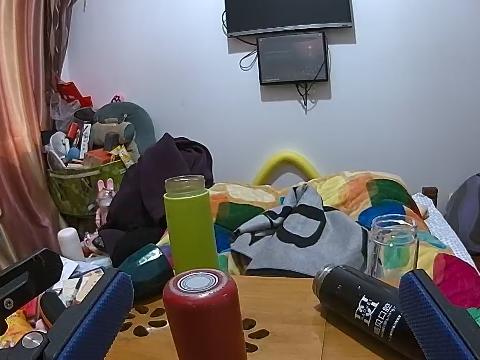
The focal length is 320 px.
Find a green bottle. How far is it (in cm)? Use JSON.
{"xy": [186, 193], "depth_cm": 38.7}
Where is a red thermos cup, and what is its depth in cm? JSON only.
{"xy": [203, 309], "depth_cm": 21.2}
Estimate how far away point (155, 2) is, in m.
1.813
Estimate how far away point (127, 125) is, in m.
1.878
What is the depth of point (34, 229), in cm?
157.5
